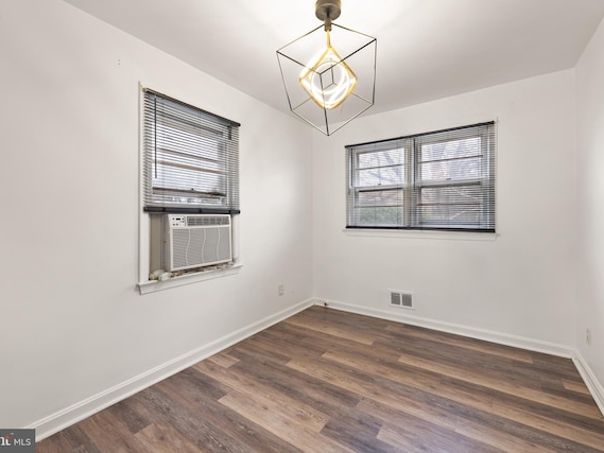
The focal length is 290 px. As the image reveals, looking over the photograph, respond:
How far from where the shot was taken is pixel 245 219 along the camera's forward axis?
2.88 metres

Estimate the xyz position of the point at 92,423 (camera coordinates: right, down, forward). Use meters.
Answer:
(-1.23, 1.16, 1.69)

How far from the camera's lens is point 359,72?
248 cm

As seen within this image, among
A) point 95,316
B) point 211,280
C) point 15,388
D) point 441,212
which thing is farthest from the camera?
point 441,212

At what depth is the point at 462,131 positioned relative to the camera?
289cm

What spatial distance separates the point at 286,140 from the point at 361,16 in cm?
175

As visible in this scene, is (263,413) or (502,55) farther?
(502,55)

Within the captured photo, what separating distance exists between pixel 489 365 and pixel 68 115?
11.3ft

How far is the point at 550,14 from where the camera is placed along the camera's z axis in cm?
176

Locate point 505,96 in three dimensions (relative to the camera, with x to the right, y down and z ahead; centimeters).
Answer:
(189, -121, 266)

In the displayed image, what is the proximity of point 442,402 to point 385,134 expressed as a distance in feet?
8.77

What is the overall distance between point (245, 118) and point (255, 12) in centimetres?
118

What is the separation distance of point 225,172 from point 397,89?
1836 millimetres

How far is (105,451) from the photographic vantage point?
1485mm

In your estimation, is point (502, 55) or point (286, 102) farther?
point (286, 102)

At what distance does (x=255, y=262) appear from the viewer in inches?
119

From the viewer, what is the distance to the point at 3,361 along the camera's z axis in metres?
1.46

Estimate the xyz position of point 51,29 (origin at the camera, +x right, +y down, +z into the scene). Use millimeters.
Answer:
(-1411, -1112, 1610)

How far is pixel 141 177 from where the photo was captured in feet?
6.60

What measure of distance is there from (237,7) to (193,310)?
2.19m

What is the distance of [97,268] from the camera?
180cm

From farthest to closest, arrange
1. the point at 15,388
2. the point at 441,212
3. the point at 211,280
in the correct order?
the point at 441,212
the point at 211,280
the point at 15,388

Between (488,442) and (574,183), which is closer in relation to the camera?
(488,442)
